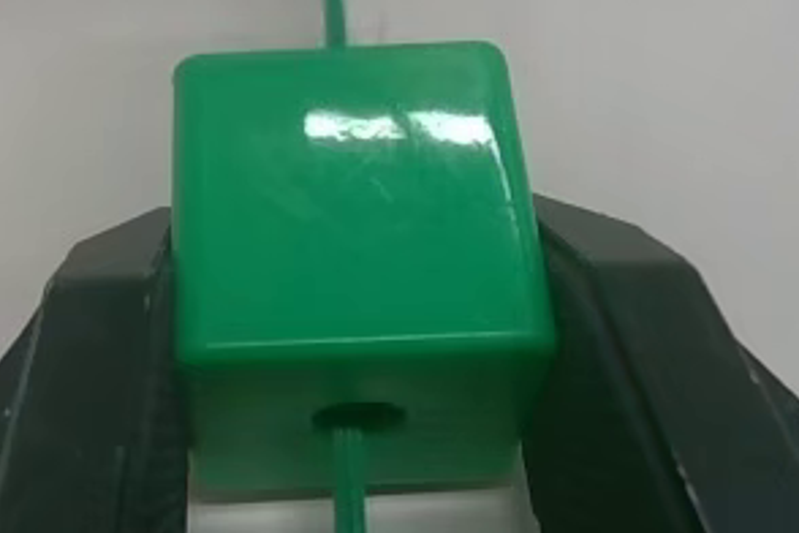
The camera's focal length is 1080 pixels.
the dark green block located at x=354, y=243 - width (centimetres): 2.7
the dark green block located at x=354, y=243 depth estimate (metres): 0.081
